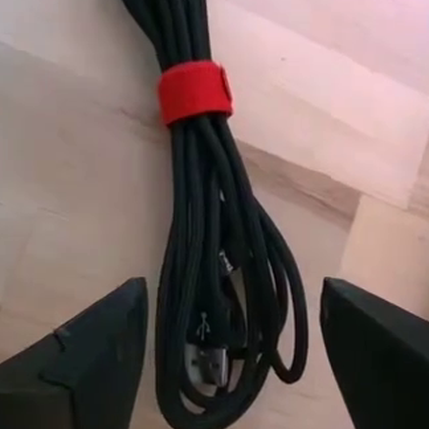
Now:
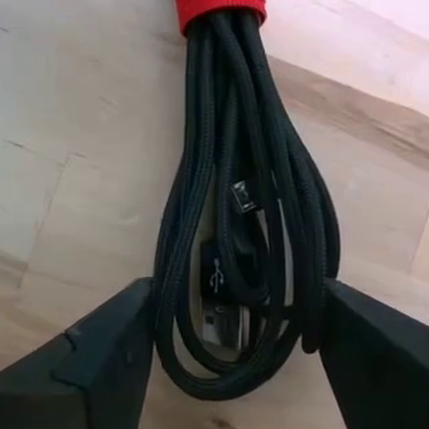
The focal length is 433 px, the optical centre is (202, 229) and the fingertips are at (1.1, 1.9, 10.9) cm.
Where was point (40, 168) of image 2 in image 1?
[12, 221]
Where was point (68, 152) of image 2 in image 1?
[39, 208]
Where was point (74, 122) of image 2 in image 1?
[46, 183]
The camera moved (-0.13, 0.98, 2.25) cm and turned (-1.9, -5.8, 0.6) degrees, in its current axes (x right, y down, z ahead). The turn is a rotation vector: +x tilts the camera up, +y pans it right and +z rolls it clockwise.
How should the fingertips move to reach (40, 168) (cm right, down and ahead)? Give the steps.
Match in image 1: (12, 221)
Lens distortion: small
Without the rotation = (12, 221) rotated by (1.9, 5.8, -0.6) degrees = (62, 209)
Parallax in y = 209 - 168 = 41 px
Pixels from centre = 209 - 229 = -20 px
Depth = (focal length * move down - pixels from centre * move ahead) / parallax = (433 * 0.98 - (-20) * 2.25) / 41 = (424.34 - (-45)) / 41 = 469.34 / 41 = 11.4 cm
Right of the camera = (x - centre x) * depth / focal length = (40 - 202) * 11.4 / 433 = -4.3 cm
Down from the camera = (y - centre y) * depth / focal length = (168 - 229) * 11.4 / 433 = -1.6 cm
From the fingertips = (right, down, depth) - fingertips = (-4.3, -1.6, 11.4) - (1.1, 1.9, 10.9) = (-5.4, -3.5, 0.5) cm
Between the fingers? no
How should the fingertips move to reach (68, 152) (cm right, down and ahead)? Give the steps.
Match in image 1: (39, 208)
Lens distortion: small
Without the rotation = (39, 208) rotated by (1.9, 5.8, -0.6) degrees = (87, 196)
Parallax in y = 196 - 152 = 44 px
Pixels from centre = 196 - 229 = -33 px
Depth = (focal length * move down - pixels from centre * move ahead) / parallax = (433 * 0.98 - (-33) * 2.25) / 44 = (424.34 - (-74.25)) / 44 = 498.59 / 44 = 11.3 cm
Right of the camera = (x - centre x) * depth / focal length = (68 - 202) * 11.3 / 433 = -3.5 cm
Down from the camera = (y - centre y) * depth / focal length = (152 - 229) * 11.3 / 433 = -2.0 cm
From the fingertips = (right, down, depth) - fingertips = (-3.5, -2.0, 11.3) - (1.1, 1.9, 10.9) = (-4.6, -3.9, 0.4) cm
Between the fingers? no
